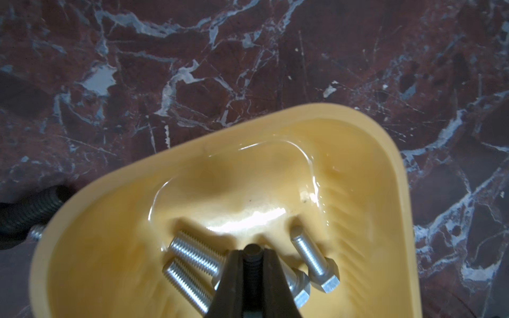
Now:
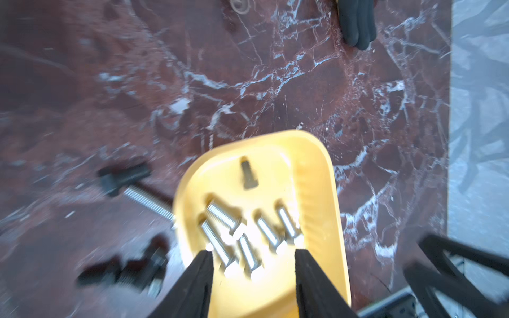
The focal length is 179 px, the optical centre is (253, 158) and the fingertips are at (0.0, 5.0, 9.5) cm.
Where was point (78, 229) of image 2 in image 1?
out of view
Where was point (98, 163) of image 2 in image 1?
out of view
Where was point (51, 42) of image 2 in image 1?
out of view
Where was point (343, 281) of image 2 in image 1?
out of view
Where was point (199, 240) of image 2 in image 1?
[164, 292]
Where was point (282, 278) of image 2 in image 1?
out of view
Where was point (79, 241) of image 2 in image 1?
out of view
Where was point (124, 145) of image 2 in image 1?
[23, 160]
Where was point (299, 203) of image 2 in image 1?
[330, 221]
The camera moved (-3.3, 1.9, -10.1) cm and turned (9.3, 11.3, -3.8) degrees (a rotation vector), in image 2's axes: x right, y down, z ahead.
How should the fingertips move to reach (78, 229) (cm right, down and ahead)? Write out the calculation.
Same point in image 1: out of view, so can't triangulate
Depth by eye ≈ 17.1 cm
Right of the camera ≈ -16.9 cm
Down from the camera ≈ 6.4 cm
From the fingertips = (right, down, depth) - fingertips = (-16.9, 6.4, 17.1) - (0.0, 5.0, 9.5) = (-16.9, 1.4, 7.6) cm
Between the fingers? no
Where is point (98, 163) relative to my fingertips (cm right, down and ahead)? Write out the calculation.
Same point in image 1: out of view, so can't triangulate
Depth by eye ≈ 17.4 cm
Right of the camera = (x - centre x) · depth / focal length = (98 - 253) · 17.4 / 179 = -15.1 cm
Down from the camera = (y - centre y) · depth / focal length = (163 - 158) · 17.4 / 179 = 0.5 cm
From the fingertips = (right, down, depth) - fingertips = (-15.1, 0.5, 17.4) - (0.0, 5.0, 9.5) = (-15.1, -4.5, 7.9) cm
Between the fingers? no
